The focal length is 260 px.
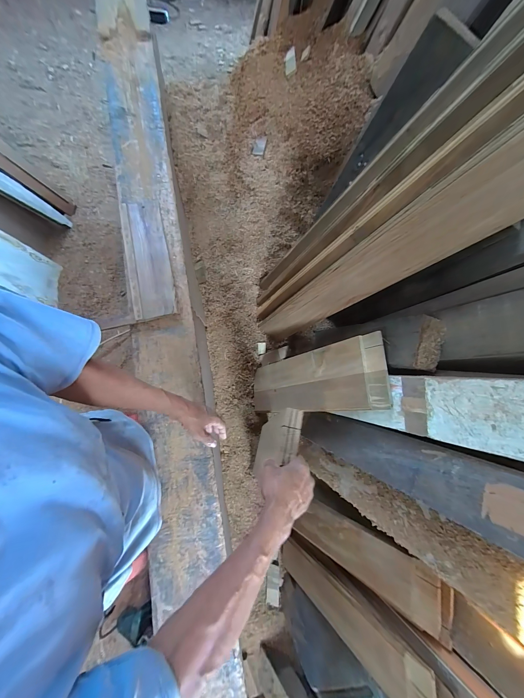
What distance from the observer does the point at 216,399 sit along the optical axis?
1.121 metres

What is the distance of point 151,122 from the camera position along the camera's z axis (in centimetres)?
86.0

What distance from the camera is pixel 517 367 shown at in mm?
511

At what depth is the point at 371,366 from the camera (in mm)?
651

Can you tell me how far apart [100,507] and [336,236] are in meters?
0.733

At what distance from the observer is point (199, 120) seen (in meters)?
1.127

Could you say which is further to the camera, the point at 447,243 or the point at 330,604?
the point at 330,604

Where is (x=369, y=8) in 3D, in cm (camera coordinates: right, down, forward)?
(36.2, -114.3, 87.7)

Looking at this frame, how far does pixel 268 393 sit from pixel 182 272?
545 millimetres

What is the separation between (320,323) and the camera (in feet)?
3.657

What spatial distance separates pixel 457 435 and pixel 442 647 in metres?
0.455

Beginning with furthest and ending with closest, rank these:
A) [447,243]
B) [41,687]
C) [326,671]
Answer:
[326,671] → [447,243] → [41,687]

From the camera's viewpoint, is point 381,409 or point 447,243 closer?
point 447,243

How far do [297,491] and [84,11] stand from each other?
298.9 centimetres

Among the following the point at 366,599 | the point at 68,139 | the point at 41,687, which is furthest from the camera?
the point at 68,139

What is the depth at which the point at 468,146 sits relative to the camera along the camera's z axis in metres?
0.423

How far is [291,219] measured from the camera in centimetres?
109.0

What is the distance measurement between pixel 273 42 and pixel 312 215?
0.733 meters

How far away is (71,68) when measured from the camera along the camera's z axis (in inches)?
65.70

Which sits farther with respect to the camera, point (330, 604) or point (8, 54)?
point (8, 54)

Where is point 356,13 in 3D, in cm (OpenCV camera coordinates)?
(32.1, -114.1, 88.9)

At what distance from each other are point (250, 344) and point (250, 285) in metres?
0.256

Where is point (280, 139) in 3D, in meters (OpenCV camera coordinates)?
(0.069, -0.806, 1.007)
